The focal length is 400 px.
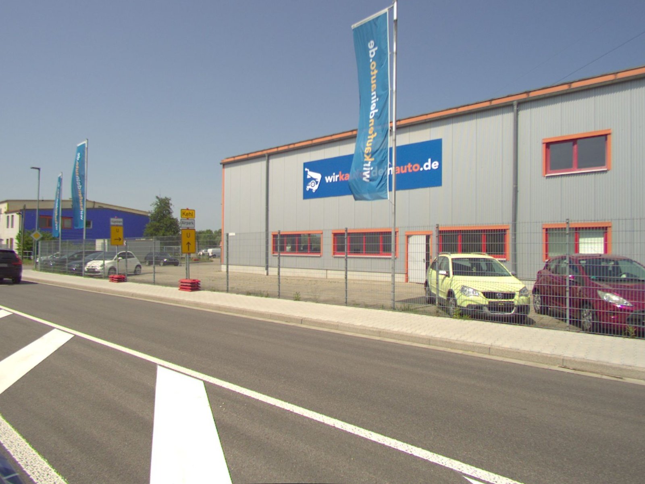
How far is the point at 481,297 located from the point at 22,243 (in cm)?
4959

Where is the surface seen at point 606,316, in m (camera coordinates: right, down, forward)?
(5.17, 1.32, 7.70)

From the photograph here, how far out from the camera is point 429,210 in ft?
60.0

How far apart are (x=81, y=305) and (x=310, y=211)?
43.9 ft

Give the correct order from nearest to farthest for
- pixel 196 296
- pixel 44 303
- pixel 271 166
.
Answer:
pixel 44 303, pixel 196 296, pixel 271 166

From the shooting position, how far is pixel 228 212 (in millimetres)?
26937

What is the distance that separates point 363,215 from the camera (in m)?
20.4

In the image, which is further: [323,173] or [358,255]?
[323,173]

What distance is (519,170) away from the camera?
16127 mm

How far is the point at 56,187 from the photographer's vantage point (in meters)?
32.9

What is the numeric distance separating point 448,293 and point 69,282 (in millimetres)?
17733

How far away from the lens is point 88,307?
10932mm

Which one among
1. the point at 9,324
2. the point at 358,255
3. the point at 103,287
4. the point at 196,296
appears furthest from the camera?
the point at 358,255

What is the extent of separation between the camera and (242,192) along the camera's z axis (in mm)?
26115

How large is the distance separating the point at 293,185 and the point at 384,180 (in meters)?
13.2

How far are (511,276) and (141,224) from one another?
6340 cm

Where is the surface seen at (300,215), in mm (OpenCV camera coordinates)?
(-1253, -1485, 22938)

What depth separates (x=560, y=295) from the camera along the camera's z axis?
311 inches

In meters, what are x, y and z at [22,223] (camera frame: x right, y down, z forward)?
(-33.11, -2.04, 42.43)

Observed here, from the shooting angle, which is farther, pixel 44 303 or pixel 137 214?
pixel 137 214

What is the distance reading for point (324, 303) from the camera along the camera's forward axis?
39.8 ft

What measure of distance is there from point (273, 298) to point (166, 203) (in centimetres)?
5539

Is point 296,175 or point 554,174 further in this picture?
point 296,175
